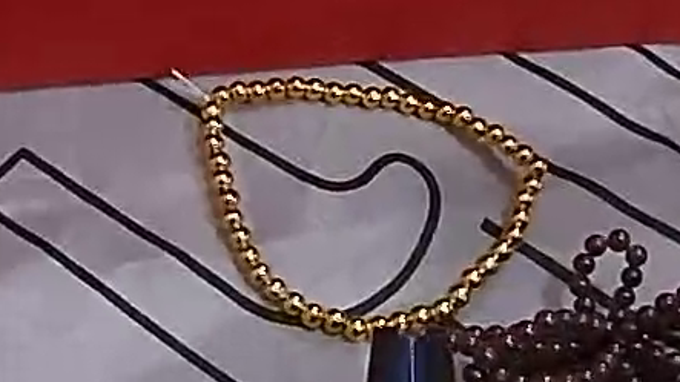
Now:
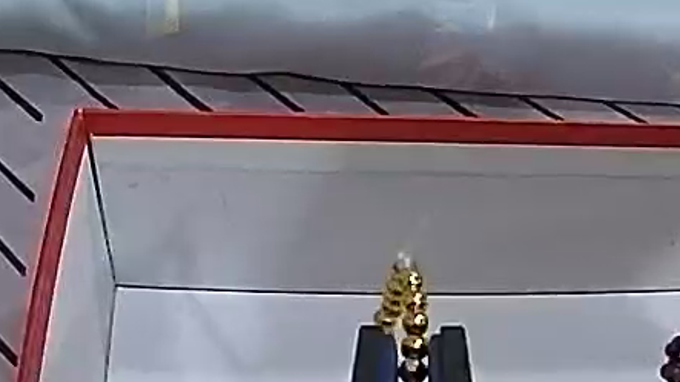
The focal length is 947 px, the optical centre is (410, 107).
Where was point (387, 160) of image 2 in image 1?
out of view
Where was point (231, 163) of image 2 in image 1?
out of view
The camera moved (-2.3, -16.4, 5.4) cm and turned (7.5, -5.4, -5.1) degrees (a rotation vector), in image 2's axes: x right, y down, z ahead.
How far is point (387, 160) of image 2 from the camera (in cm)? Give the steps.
Match in image 1: out of view, so can't triangulate
Depth by eye: about 20.4 cm
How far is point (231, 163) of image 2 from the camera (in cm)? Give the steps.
Match in image 1: out of view, so can't triangulate
Depth by eye: about 20.0 cm
